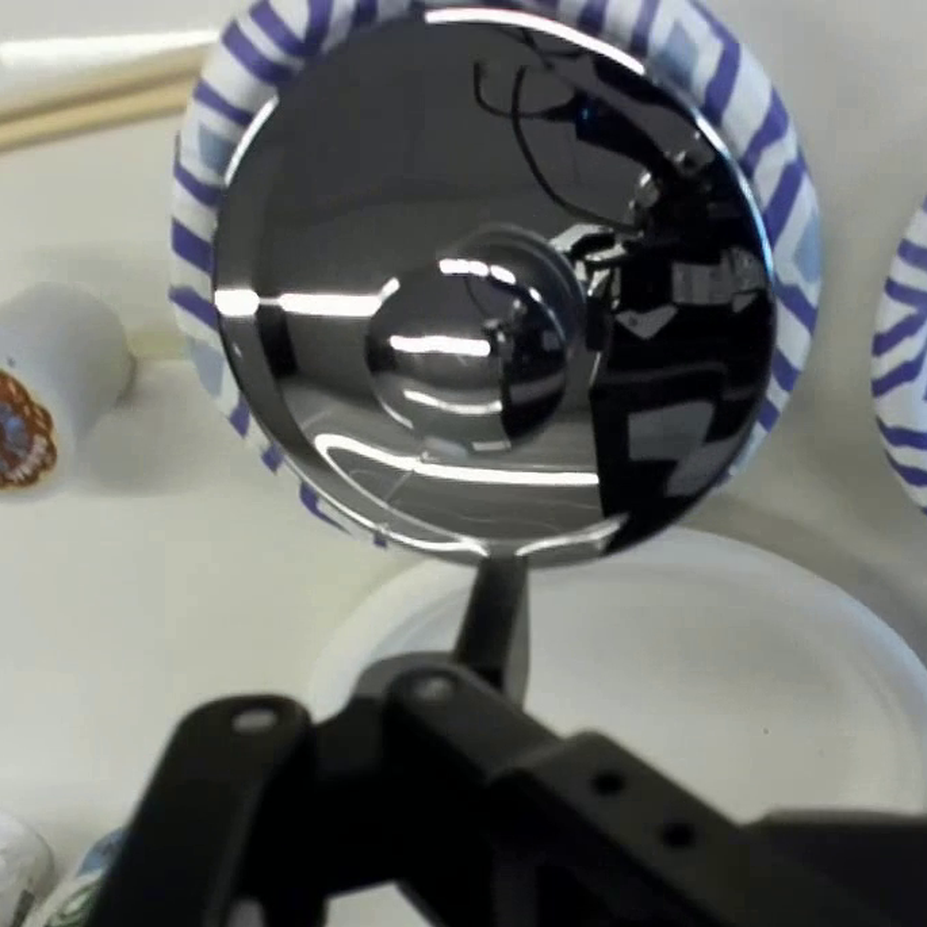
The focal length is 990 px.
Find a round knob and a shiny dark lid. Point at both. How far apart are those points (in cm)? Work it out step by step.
Round knob: at (481, 320), depth ≈ 22.3 cm
Shiny dark lid: at (493, 265), depth ≈ 22.5 cm
Gap in the image plane ≈ 1.3 cm
Depth gap = 22.5 - 22.3 = 0.2 cm
Straight-line distance = sqrt(gap in the image plane^2 + depth gap^2) = sqrt(1.3^2 + 0.2^2) = 1.3 cm
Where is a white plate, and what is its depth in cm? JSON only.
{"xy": [709, 654], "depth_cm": 33.3}
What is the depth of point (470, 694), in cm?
11.4
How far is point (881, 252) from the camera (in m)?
0.255
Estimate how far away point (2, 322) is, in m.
0.255
